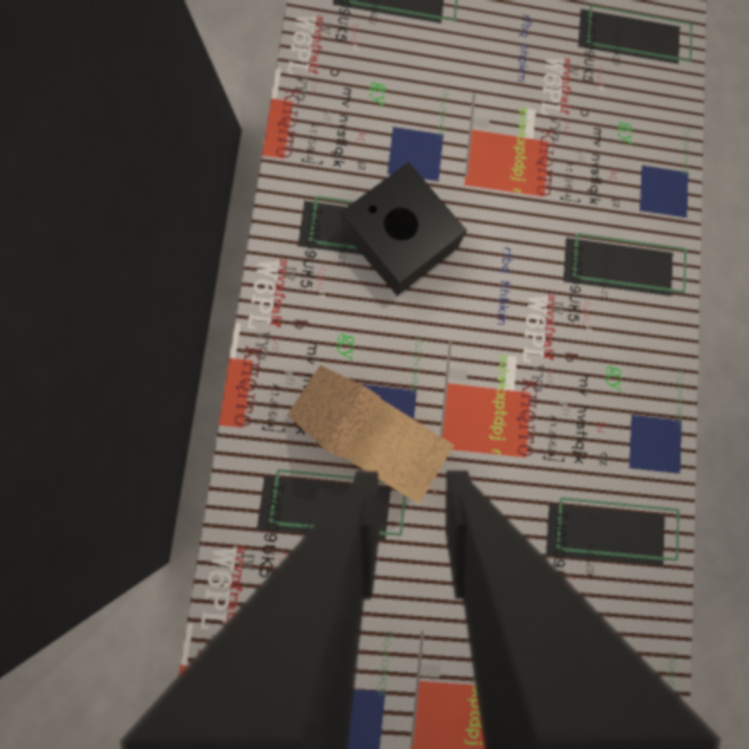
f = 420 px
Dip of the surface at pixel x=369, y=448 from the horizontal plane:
0°
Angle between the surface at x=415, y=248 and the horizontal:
0°
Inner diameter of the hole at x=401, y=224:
0.039 metres
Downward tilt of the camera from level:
83°
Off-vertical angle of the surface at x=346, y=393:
34°
